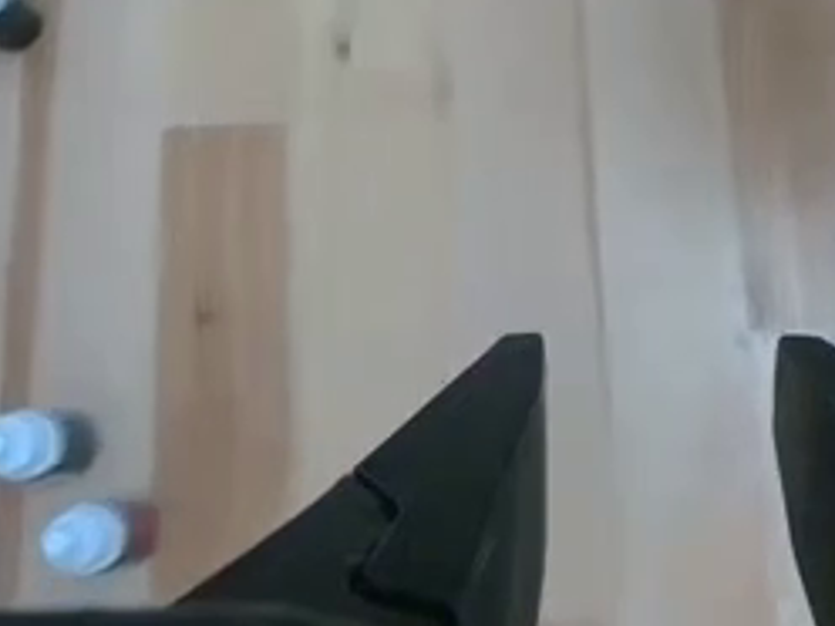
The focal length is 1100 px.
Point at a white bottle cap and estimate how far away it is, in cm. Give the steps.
Location: (85, 540)
Endpoints: (42, 538), (129, 538)
Apparent size = 129 - 42 = 87 px
Physical size ~ 2.1 cm
Depth = focal length * physical size / apparent size = 1100 * 2.1 / 87 = 26.6 cm
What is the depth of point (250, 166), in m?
0.338
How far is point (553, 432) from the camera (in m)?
0.323
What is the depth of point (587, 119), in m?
0.348
